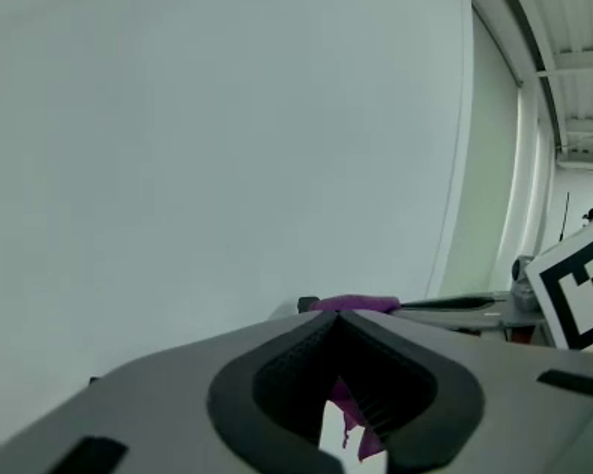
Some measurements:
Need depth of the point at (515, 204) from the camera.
161.9 cm or so.

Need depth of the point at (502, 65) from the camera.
106.9 cm or so.

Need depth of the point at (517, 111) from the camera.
140.4 cm or so.

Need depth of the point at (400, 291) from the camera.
65.8 cm or so.

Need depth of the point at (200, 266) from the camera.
36.8 cm or so.

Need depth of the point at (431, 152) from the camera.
56.5 cm or so.

